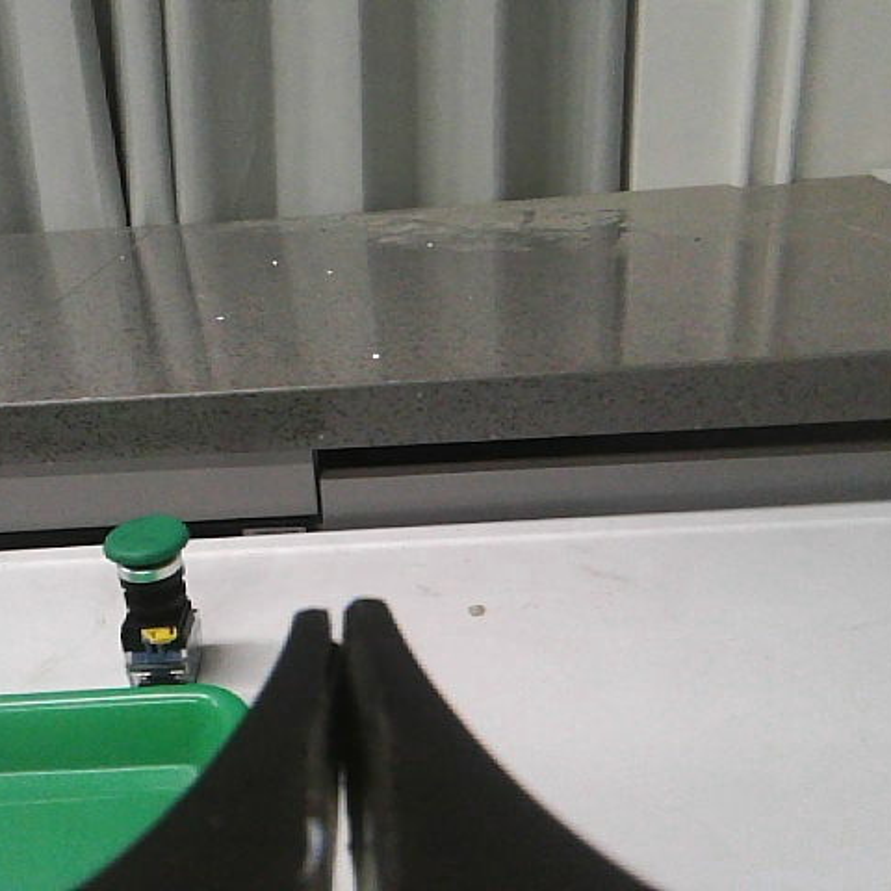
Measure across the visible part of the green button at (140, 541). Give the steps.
Actual span ≈ 3.8 cm
Opposite edges: (104, 547), (188, 535)
Span in pixels = √((188 - 104)² + (547 - 535)²) = 85 px
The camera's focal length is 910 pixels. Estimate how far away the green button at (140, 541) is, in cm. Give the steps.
Distance from the camera = focal length · actual span / span in pixels = 910 · 3.8 / 85 = 40.7 cm
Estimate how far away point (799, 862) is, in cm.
32.2
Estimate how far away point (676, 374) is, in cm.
51.0
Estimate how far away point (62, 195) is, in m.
1.110
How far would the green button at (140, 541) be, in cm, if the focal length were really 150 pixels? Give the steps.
Distance from the camera = focal length · actual span / span in pixels = 150 · 3.8 / 85 = 6.7 cm
